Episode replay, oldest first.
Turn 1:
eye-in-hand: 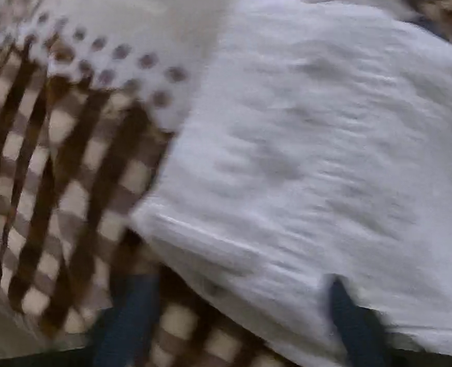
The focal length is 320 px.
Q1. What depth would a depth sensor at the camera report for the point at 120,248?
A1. about 0.203 m

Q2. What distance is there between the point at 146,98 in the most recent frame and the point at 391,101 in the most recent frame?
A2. about 0.157 m

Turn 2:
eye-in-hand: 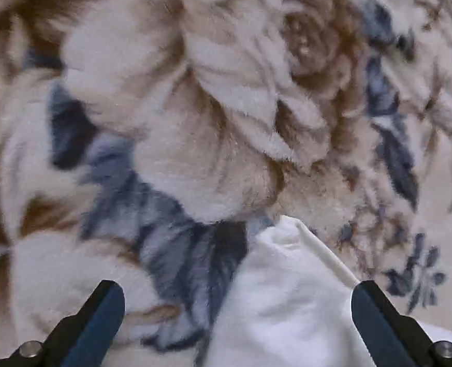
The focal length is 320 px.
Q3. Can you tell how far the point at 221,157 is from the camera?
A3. about 0.144 m

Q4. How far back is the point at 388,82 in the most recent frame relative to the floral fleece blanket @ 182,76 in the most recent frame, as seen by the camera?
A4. about 0.050 m

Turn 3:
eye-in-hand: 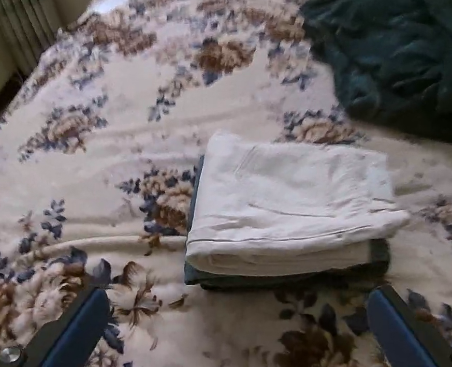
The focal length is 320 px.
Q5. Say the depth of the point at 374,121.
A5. about 0.657 m

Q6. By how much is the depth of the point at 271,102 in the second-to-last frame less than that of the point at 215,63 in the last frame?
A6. 0.661 m

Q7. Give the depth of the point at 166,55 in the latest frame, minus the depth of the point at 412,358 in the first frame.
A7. 0.793 m

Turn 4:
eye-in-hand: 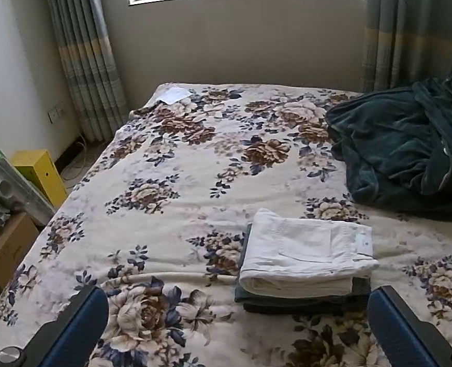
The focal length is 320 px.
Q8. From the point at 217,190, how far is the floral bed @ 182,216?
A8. about 0.153 m

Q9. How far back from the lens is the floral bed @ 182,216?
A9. about 0.950 m

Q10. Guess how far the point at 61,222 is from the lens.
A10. about 1.010 m

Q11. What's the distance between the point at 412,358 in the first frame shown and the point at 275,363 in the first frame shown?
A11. about 0.154 m

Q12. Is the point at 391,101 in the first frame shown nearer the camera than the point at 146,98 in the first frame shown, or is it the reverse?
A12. the point at 391,101 in the first frame shown

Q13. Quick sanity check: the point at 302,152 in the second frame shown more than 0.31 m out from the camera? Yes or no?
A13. no

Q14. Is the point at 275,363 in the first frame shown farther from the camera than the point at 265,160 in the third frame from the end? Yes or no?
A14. yes

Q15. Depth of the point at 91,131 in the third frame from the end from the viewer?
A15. about 0.124 m

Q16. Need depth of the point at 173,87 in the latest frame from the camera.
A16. about 1.674 m

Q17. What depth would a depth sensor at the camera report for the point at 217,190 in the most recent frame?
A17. about 1.030 m

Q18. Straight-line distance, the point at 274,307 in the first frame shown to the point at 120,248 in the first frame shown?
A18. about 0.111 m

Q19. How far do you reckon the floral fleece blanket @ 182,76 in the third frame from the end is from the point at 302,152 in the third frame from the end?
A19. about 0.070 m

